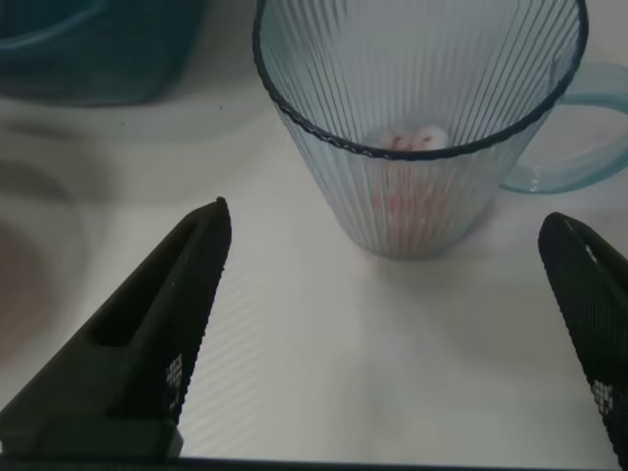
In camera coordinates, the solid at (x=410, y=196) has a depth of 5 in.
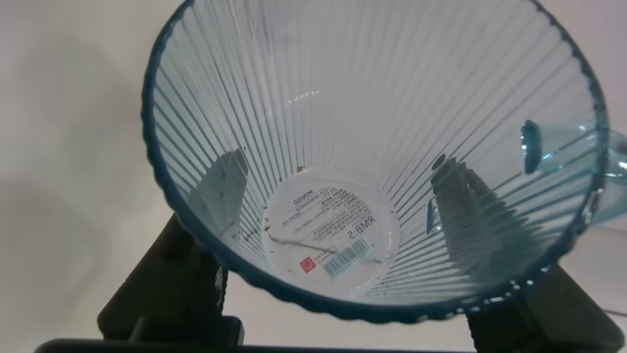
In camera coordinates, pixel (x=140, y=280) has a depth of 3 in.
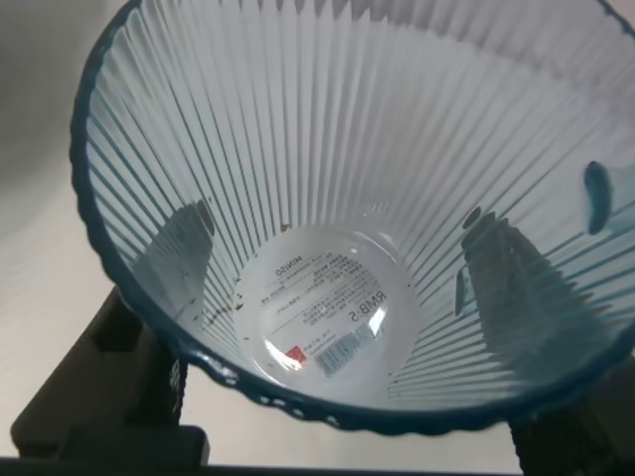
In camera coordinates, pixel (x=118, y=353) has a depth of 3 in.
